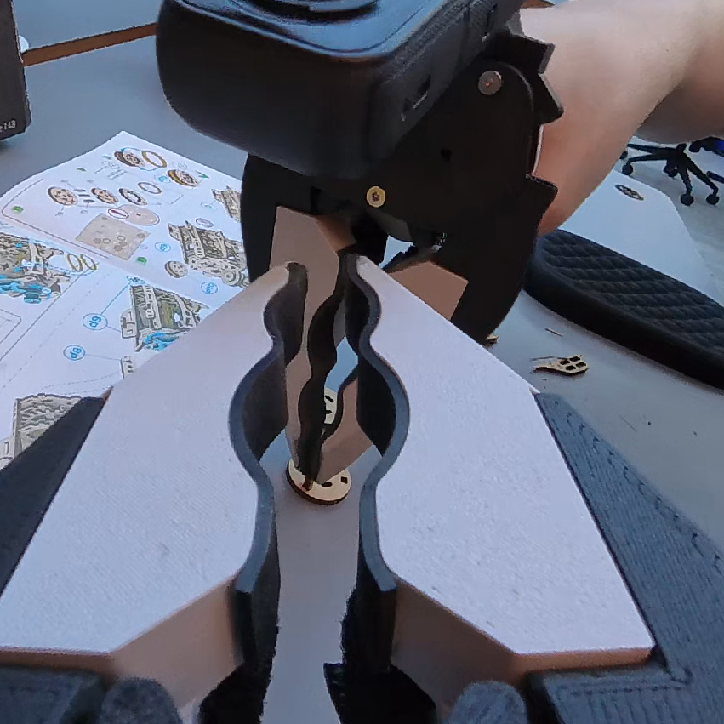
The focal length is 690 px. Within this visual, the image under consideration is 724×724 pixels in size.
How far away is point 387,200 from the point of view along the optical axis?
191mm

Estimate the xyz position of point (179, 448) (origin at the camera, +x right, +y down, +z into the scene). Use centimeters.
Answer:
(-2.4, 1.1, 8.7)

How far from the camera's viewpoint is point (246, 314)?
0.113 metres

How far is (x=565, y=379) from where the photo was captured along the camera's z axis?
1.339 ft

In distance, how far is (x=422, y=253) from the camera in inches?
7.97

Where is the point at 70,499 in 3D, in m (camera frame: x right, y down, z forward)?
(-0.035, 0.016, 0.080)

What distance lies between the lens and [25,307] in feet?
0.906

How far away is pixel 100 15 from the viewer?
0.620 meters

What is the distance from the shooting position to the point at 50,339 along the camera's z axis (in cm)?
27.0

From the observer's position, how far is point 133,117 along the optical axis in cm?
46.8

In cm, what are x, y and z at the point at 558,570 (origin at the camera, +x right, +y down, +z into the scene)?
(2.0, 2.1, 7.4)

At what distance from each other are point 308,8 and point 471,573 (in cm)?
8.5

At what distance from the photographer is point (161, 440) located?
88 mm
